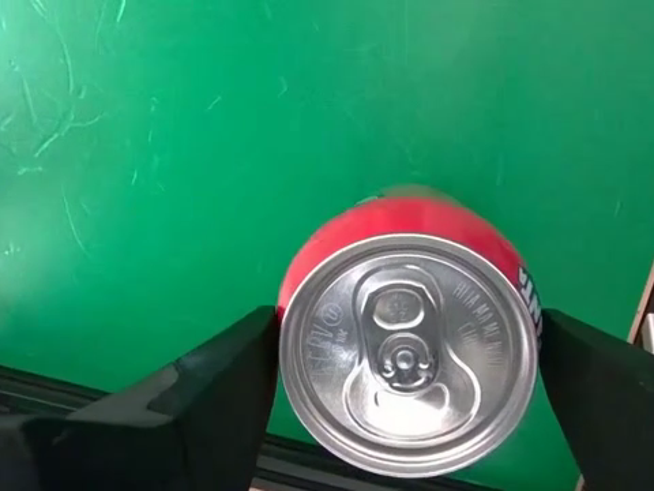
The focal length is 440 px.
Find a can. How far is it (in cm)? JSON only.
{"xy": [409, 304], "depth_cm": 9.3}
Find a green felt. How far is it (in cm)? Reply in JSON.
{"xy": [161, 130], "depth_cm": 20.7}
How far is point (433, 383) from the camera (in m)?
0.095
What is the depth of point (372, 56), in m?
0.192
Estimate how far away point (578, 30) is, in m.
0.182
